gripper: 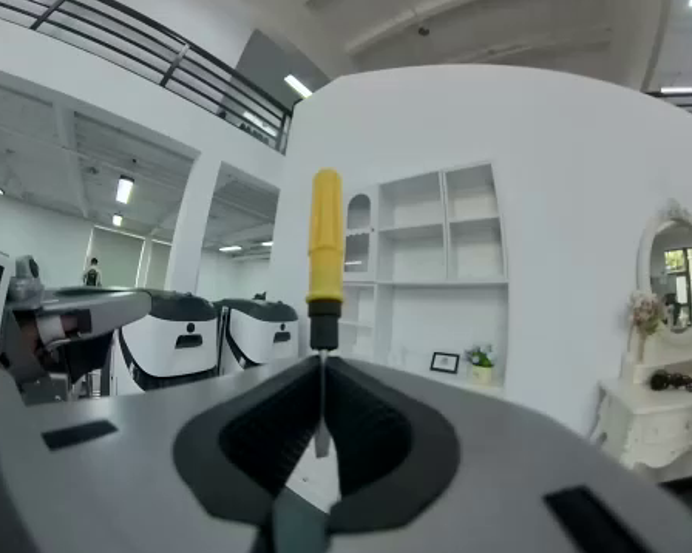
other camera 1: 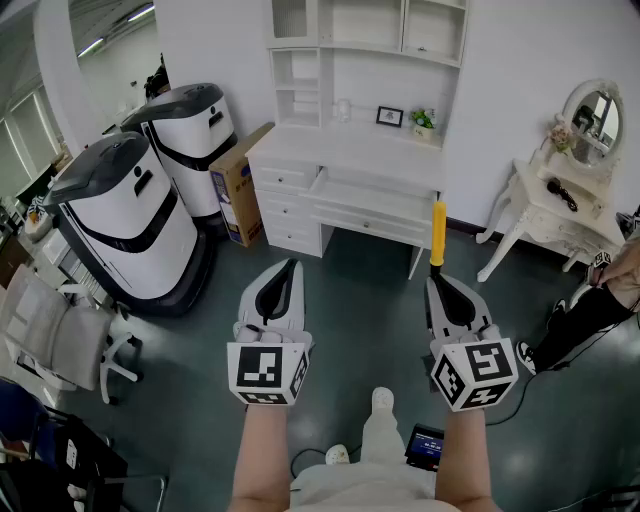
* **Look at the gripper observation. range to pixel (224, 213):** 13.0 feet
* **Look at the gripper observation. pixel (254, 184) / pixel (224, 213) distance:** 6.7 feet
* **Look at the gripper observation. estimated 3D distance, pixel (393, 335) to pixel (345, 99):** 7.6 feet
